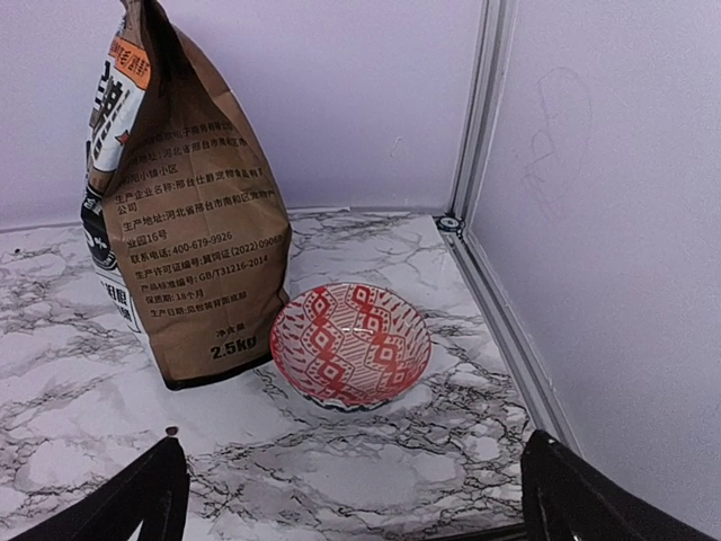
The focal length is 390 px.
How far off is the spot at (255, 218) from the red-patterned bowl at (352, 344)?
Around 141 mm

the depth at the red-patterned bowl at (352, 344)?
Around 331 mm

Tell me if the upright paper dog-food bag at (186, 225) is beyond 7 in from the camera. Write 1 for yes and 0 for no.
1

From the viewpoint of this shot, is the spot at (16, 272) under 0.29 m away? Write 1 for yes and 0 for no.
0

